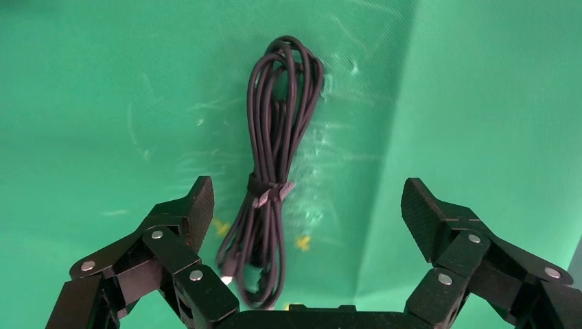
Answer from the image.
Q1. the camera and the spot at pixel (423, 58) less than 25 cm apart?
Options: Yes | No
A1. Yes

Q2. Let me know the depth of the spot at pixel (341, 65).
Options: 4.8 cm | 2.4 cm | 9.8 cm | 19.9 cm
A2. 19.9 cm

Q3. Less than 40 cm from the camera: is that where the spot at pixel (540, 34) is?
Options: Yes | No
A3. Yes

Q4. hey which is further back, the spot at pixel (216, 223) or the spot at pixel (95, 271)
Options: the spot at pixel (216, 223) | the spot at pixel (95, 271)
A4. the spot at pixel (216, 223)

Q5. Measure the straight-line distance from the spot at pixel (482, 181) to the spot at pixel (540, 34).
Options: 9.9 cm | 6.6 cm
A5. 9.9 cm

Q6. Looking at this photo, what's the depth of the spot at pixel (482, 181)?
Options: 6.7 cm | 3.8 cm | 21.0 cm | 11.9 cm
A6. 21.0 cm

